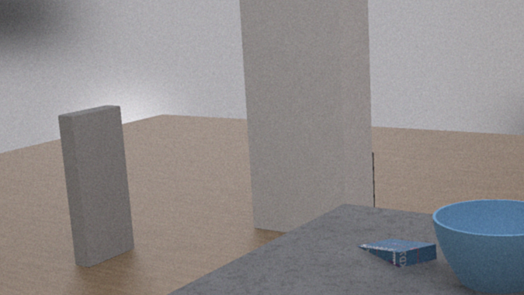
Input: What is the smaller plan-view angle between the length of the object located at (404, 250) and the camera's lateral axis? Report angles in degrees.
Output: 65 deg
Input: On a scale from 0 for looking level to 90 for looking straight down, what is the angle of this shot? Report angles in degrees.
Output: 11 deg
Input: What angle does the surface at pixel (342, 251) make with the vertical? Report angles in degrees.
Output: 90 deg
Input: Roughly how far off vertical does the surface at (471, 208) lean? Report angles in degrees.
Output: 8 deg
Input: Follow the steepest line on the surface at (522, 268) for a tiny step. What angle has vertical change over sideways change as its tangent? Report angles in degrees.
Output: 67 deg
